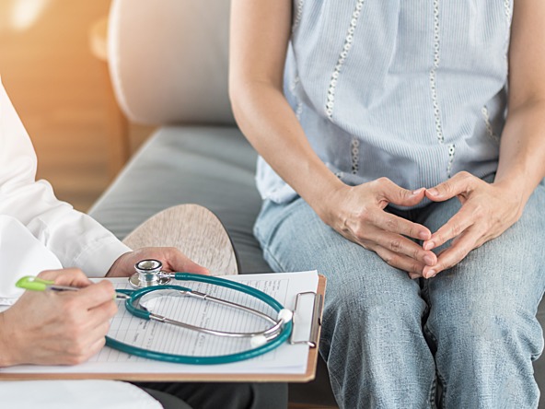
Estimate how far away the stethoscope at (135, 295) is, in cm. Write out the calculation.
Opposite edges: (116, 291), (288, 338)
True span ≈ 19.0 cm
Span in the image = √((288 - 116)² + (338 - 291)²) = 178 px
Focal length ≈ 1370 px
Depth = focal length · true span / span in the image = 1370 · 19.0 / 178 = 146.2 cm
